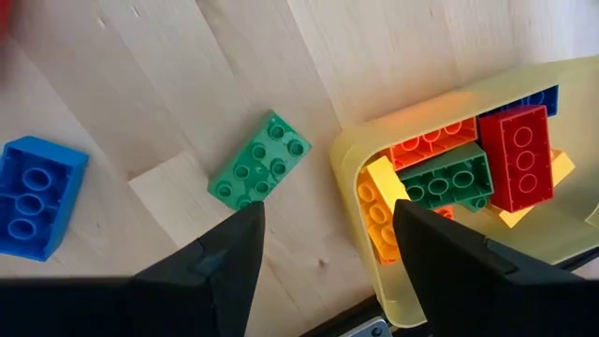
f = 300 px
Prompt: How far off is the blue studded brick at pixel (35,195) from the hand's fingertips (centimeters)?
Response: Approximately 16.4cm.

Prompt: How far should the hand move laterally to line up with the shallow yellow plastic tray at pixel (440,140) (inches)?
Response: 3.5in right.

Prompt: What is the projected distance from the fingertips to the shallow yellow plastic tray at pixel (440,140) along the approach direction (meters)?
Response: Around 0.110m to go.

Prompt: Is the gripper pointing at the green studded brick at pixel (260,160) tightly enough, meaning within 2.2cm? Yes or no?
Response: No

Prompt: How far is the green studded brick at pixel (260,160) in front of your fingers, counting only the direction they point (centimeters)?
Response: Still 8.0cm.

